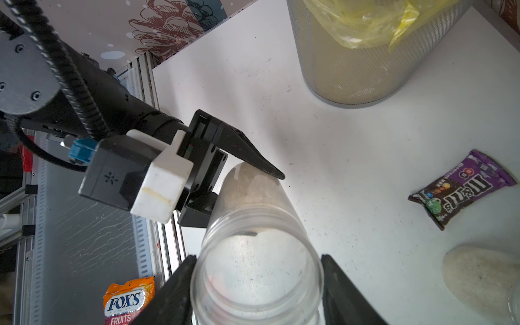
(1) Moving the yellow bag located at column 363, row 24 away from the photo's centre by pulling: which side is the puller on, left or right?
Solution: right
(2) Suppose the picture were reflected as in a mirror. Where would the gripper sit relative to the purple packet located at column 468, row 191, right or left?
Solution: right
